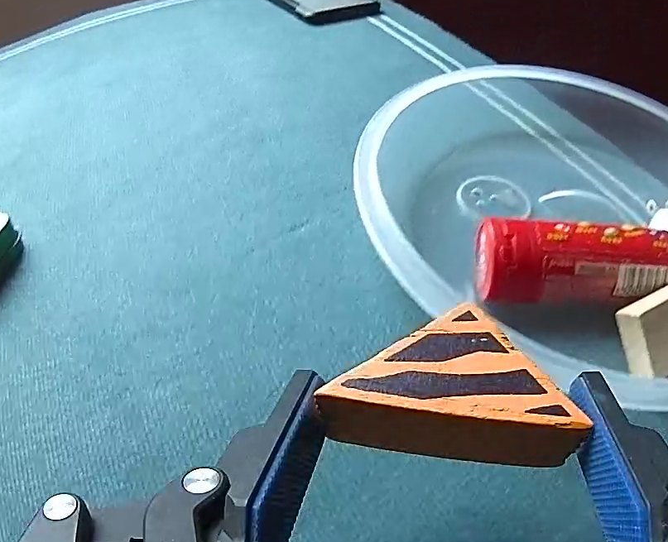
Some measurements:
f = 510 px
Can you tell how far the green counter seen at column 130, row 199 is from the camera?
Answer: 25.3 centimetres
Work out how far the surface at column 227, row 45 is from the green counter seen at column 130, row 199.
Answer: 19.2 centimetres
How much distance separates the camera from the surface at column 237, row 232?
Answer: 23.6 centimetres
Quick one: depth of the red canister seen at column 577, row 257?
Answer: 18.3 centimetres
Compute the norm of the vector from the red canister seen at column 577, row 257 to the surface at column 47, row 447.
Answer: 22.0 centimetres
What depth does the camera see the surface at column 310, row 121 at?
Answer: 29.9 centimetres
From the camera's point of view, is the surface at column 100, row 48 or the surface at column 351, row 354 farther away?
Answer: The surface at column 100, row 48
